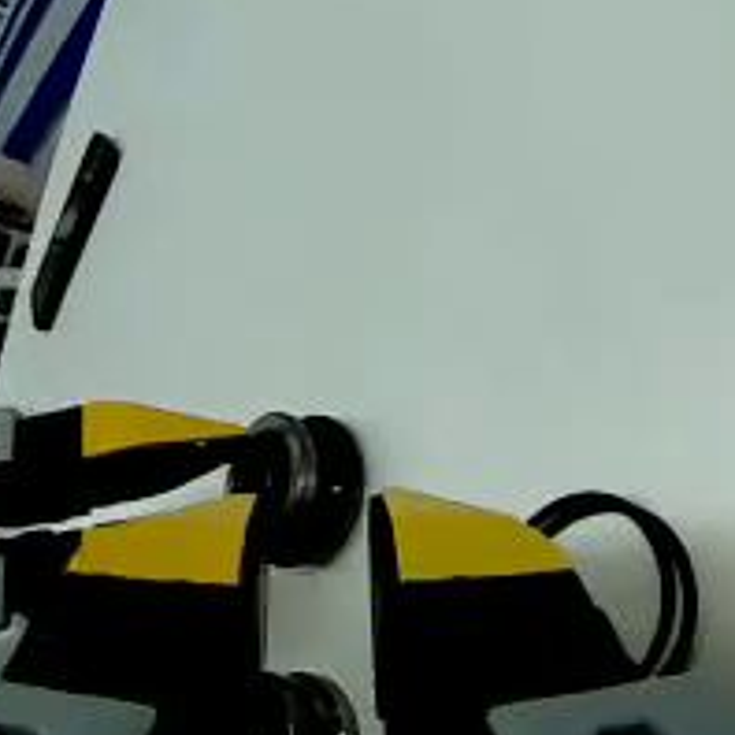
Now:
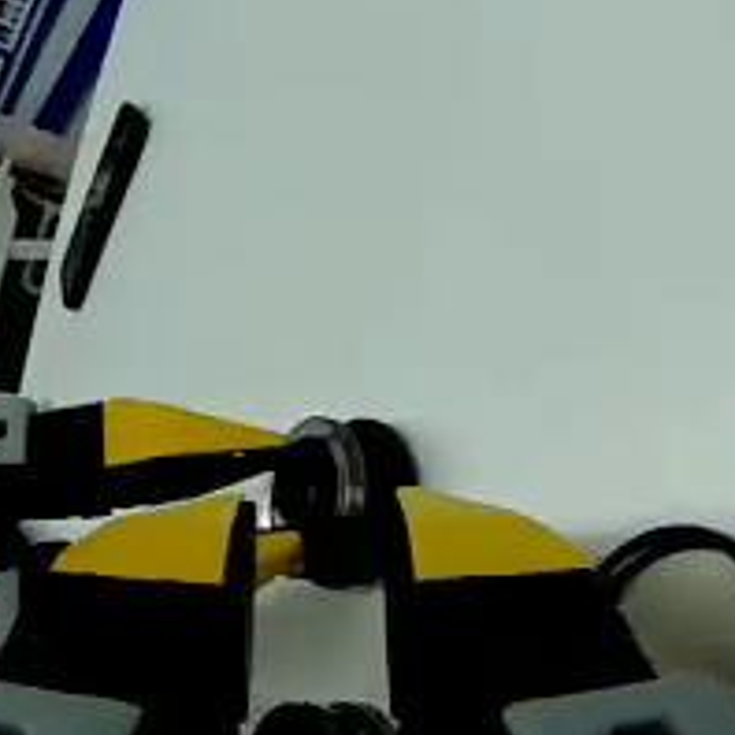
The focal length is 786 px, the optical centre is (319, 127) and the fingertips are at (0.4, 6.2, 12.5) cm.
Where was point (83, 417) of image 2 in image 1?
[64, 419]
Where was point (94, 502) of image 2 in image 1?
[76, 487]
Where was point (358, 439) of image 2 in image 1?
[311, 433]
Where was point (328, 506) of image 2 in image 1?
[282, 492]
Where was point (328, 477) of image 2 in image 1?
[283, 465]
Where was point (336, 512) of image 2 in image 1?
[289, 497]
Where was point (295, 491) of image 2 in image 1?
[252, 479]
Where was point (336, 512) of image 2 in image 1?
[289, 497]
